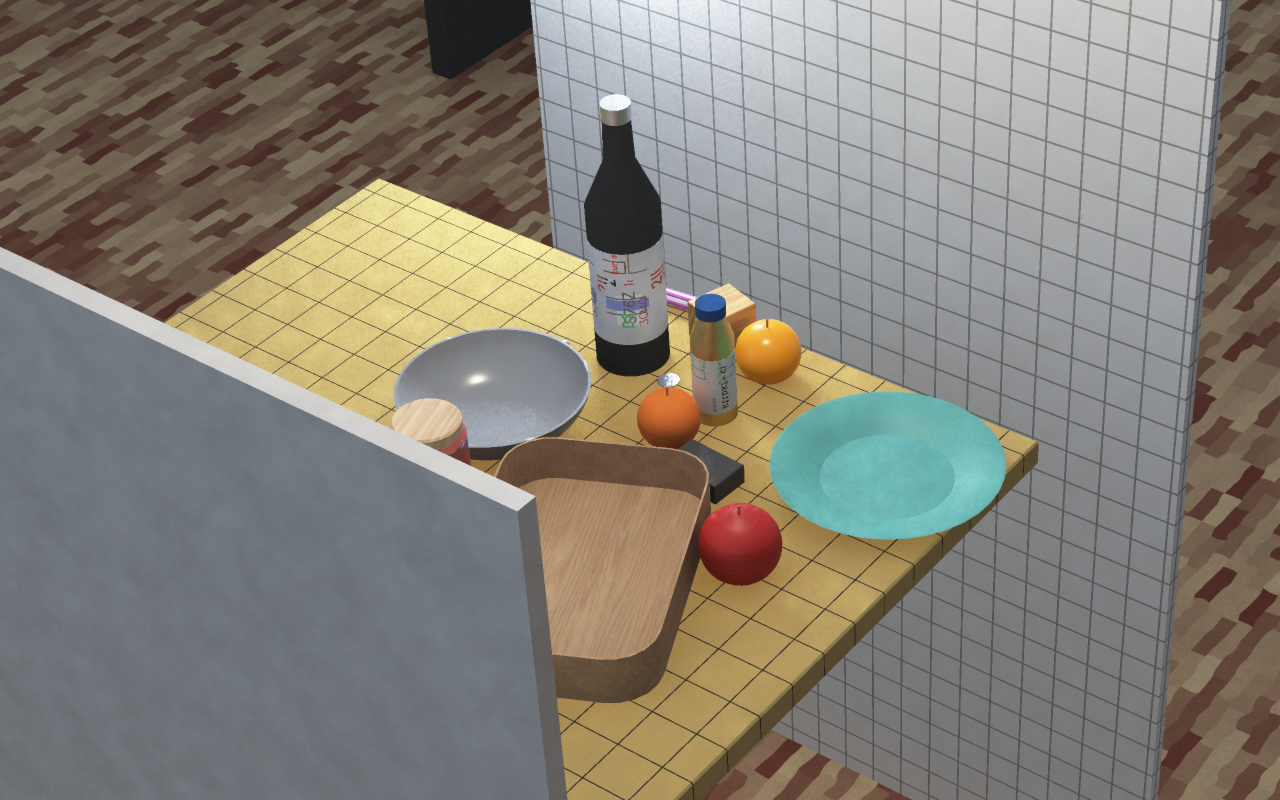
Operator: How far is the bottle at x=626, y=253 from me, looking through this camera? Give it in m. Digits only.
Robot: 2.55
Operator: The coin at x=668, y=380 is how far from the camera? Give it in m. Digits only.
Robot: 2.63
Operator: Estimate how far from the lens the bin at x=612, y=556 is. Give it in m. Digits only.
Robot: 2.42
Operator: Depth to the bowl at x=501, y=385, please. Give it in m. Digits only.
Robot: 2.63
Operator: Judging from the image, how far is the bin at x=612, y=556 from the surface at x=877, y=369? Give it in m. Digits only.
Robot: 0.73
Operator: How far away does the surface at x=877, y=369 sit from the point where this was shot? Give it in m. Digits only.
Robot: 3.06
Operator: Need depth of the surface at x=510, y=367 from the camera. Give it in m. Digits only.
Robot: 2.64
